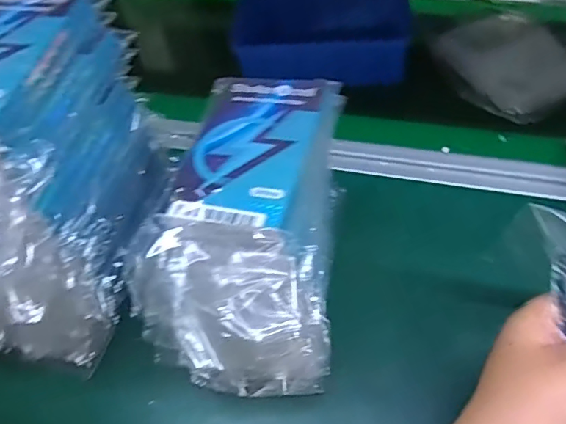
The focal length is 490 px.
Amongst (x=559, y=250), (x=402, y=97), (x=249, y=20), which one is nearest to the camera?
(x=559, y=250)

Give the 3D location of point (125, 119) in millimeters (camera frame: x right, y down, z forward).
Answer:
(-123, -72, 396)

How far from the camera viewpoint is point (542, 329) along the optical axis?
263mm

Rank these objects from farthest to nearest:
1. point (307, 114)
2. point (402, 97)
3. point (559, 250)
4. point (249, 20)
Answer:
1. point (249, 20)
2. point (402, 97)
3. point (307, 114)
4. point (559, 250)

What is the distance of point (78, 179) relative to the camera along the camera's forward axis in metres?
0.35

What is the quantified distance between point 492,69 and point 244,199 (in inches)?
14.96

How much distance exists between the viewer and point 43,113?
311 mm

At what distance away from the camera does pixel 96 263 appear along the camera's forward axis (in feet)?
1.24

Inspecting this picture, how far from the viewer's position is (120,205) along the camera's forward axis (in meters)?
0.40

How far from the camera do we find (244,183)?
0.992 ft

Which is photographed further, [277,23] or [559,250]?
[277,23]

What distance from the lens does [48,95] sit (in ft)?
1.03

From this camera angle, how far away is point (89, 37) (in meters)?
0.35

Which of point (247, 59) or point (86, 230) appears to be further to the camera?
point (247, 59)

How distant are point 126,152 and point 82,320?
0.13 meters

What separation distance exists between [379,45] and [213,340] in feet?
1.32

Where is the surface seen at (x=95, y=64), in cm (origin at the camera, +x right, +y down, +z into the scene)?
(-13.1, -10.3, 35.3)

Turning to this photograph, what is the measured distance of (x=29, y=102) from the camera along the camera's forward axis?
0.30 m

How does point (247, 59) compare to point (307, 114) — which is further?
point (247, 59)

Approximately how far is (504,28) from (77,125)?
46.9 cm

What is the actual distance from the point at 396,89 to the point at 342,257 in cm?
23.2

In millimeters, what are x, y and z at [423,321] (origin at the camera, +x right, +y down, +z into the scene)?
(113, 88, 385)

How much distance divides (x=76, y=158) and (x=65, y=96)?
0.04 meters
